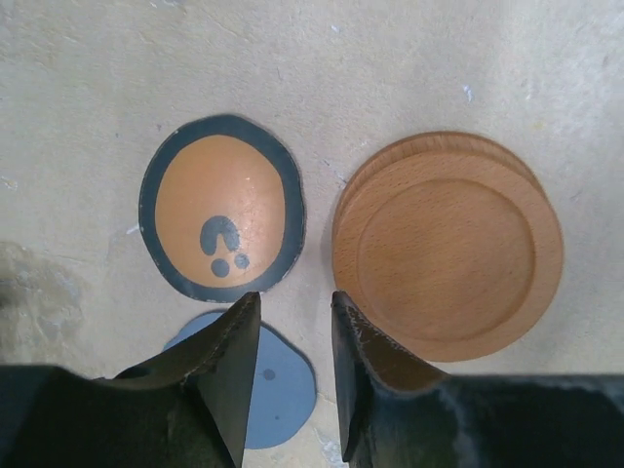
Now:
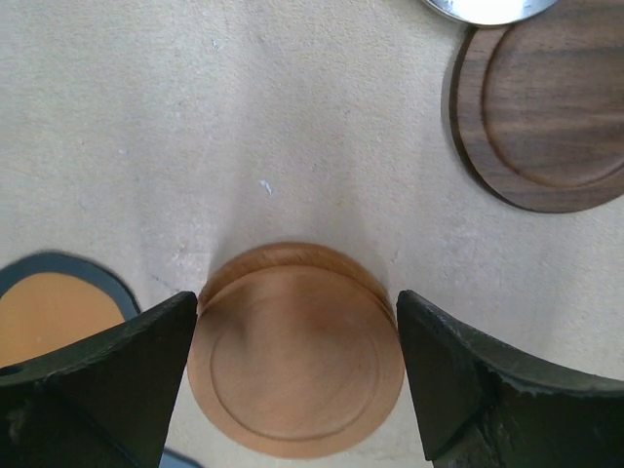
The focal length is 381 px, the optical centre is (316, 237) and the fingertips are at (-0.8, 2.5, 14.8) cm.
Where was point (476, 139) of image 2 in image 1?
out of view
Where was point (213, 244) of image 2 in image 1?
[392, 138]
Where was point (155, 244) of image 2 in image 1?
[337, 128]
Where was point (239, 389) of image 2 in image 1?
[379, 272]
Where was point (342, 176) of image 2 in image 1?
[550, 98]
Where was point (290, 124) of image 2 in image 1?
[513, 32]
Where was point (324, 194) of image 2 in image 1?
[524, 112]
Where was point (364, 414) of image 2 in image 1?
[500, 327]
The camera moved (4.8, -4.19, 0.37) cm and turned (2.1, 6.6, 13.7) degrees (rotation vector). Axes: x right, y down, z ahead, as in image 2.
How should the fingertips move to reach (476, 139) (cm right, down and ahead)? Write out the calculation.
Match in image 1: out of view, so can't triangulate
Depth ~ 14.2 cm
Right of the camera = (x - centre x) * depth / focal length = (476 - 316) * 14.2 / 381 = 6.0 cm
Down from the camera = (y - centre y) * depth / focal length = (139 - 237) * 14.2 / 381 = -3.7 cm
From the fingertips = (right, down, depth) - fingertips = (6.0, -3.7, 14.2) - (-0.8, 2.5, 14.8) = (6.8, -6.2, -0.6) cm
Is that point where the fingertips would close? no
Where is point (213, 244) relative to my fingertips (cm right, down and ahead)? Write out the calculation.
Match in image 1: (392, 138)
Lens distortion: small
Corrected for the turn = (392, 138) rotated by (-2.1, -6.6, -13.7) degrees = (324, 144)
Shift in x = 324 - 213 = 111 px
Pixels from centre = 324 - 316 = 8 px
Depth = (focal length * move right - pixels from centre * move ahead) / shift = (381 * 4.8 - 8 * 0.37) / 111 = (1828.8 - 2.96) / 111 = 1825.84 / 111 = 16.4 cm
Right of the camera = (x - centre x) * depth / focal length = (213 - 316) * 16.4 / 381 = -4.4 cm
Down from the camera = (y - centre y) * depth / focal length = (244 - 237) * 16.4 / 381 = 0.3 cm
From the fingertips = (right, down, depth) - fingertips = (-4.4, 0.3, 16.4) - (-0.8, 2.5, 14.8) = (-3.6, -2.2, 1.6) cm
Is that point where the fingertips would close? no
